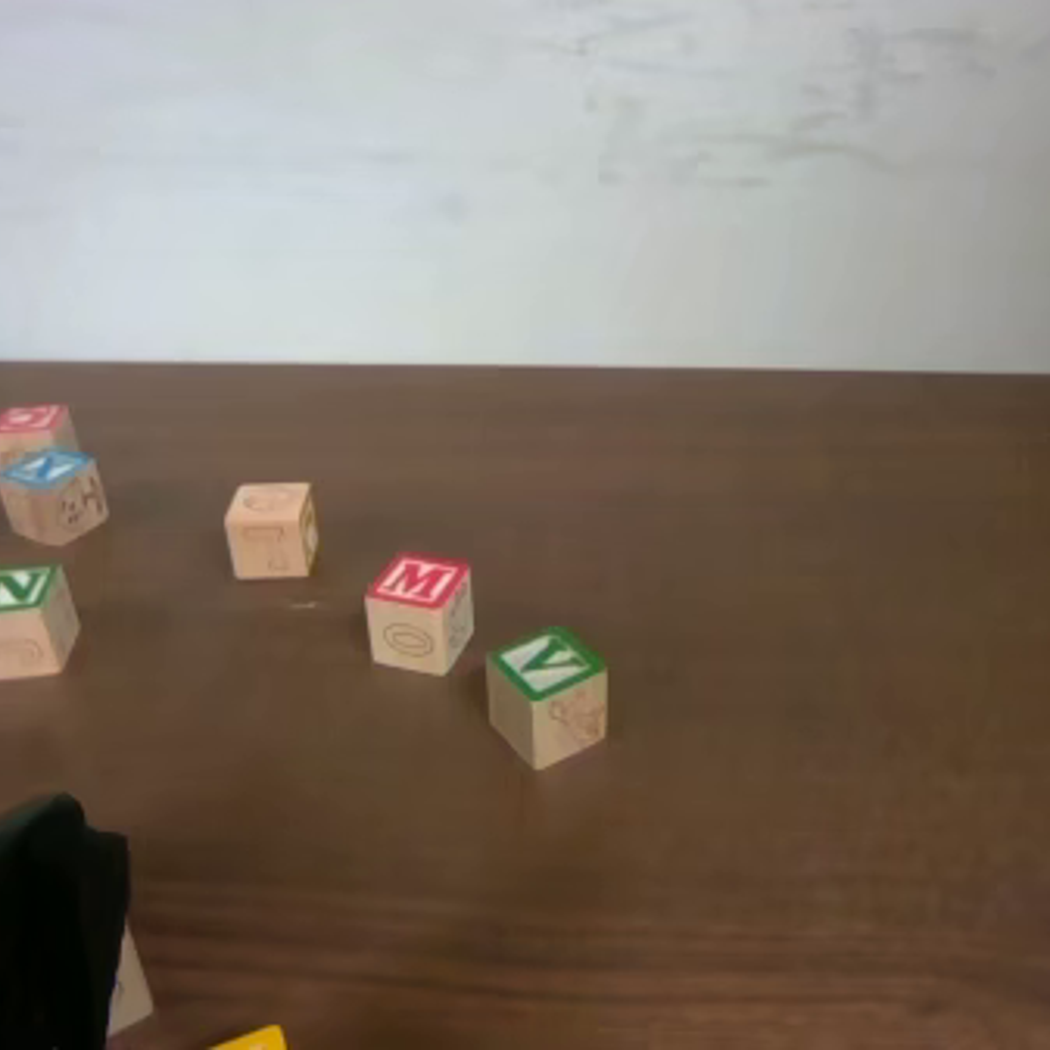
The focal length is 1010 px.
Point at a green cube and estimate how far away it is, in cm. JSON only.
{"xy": [546, 696], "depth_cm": 32.2}
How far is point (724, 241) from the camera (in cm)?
58.4
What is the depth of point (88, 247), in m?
0.592
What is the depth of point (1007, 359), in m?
0.614
